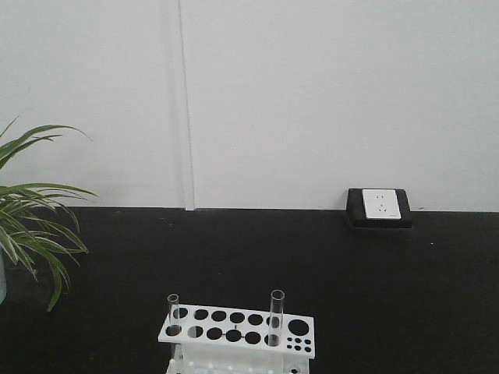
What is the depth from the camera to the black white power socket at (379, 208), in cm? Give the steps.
Edge pixels: (379, 188), (379, 228)
Real span ≈ 10.8 cm
Span in the image = 228 − 188 = 40 px
Focal length ≈ 380 px
Distance = focal length × real span / span in the image = 380 × 10.8 / 40 = 102.6 cm
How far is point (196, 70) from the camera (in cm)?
91.9
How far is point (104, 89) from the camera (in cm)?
95.0
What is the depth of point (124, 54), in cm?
91.5
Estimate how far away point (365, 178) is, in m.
1.02
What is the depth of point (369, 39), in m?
0.88
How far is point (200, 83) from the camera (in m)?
0.93
